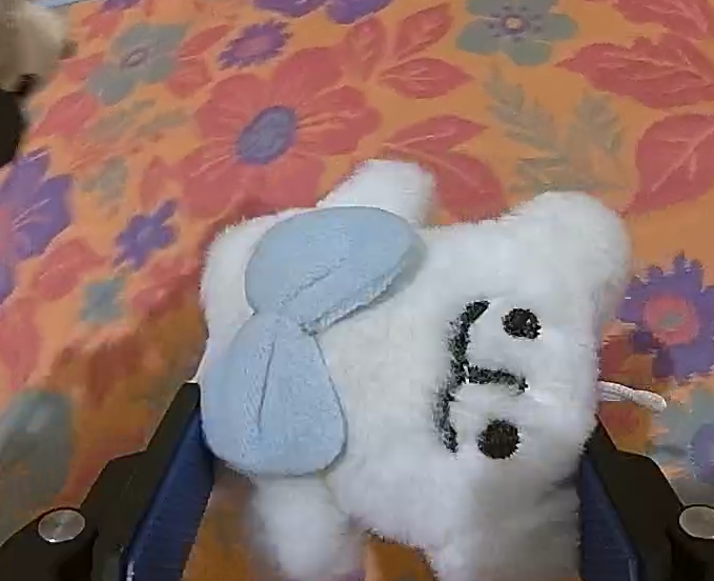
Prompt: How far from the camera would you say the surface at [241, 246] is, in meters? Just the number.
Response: 0.120

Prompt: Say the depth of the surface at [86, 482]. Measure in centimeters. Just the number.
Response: 19.6

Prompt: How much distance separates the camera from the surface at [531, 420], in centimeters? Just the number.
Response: 9.2

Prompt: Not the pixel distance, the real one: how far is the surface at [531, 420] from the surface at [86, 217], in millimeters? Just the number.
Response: 232

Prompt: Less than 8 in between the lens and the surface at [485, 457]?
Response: yep

